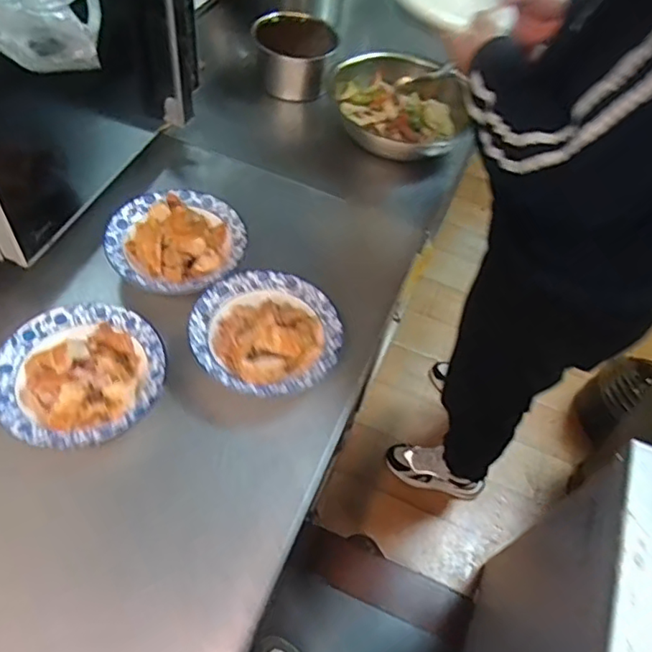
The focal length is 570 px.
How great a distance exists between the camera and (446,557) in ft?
4.199

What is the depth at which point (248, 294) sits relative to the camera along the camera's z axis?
68.8 centimetres

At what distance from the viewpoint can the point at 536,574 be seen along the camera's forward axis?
1072 millimetres

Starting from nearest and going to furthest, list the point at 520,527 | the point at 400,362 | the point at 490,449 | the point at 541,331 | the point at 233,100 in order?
the point at 541,331
the point at 233,100
the point at 490,449
the point at 520,527
the point at 400,362

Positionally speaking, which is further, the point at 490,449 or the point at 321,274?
the point at 490,449

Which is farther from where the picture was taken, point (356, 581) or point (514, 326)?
point (356, 581)

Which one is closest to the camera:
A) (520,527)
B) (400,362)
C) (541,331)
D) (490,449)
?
(541,331)

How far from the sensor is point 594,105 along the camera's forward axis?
513mm

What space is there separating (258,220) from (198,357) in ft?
1.013

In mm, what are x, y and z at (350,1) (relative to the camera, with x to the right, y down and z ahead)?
(48, -626, 1106)

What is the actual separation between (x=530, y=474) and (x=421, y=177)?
0.823m

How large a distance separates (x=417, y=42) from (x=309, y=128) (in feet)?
0.930

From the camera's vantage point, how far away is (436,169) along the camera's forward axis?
92.7 centimetres

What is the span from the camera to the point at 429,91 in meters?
0.919

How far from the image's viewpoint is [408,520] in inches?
52.01

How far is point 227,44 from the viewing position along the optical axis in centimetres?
117.9

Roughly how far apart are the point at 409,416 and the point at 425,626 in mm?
499

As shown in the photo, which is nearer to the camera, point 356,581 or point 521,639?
point 521,639

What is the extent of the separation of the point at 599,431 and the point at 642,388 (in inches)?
6.48

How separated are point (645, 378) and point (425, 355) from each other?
0.520 metres

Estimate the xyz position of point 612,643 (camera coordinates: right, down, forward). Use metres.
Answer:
(0.324, 0.359, 0.647)

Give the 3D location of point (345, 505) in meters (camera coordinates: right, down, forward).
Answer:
(0.044, 0.412, 1.314)

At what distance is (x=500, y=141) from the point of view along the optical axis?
1.996 feet
